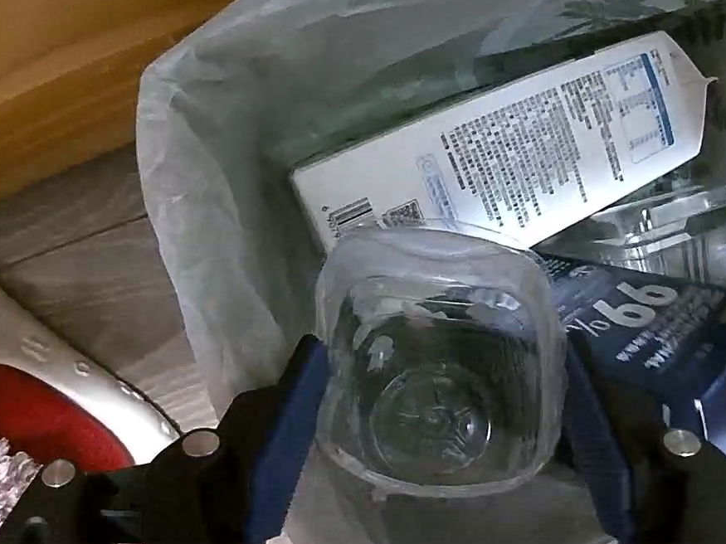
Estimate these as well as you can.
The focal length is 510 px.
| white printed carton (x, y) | column 513, row 142 |
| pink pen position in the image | not in frame |
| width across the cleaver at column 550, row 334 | no cleaver visible |
